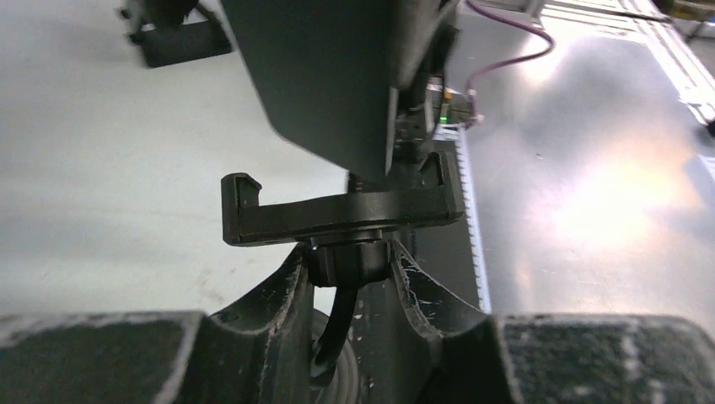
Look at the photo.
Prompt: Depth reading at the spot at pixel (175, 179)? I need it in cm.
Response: Around 37 cm

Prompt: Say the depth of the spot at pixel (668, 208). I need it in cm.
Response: Around 42 cm

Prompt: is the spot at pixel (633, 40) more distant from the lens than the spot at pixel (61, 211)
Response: Yep

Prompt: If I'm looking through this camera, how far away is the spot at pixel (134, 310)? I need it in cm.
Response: Around 29 cm

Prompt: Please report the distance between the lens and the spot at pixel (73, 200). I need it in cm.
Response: Around 34 cm

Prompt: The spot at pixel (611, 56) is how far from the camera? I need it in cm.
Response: Around 61 cm

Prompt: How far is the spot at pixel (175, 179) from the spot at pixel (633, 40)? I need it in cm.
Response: Around 79 cm

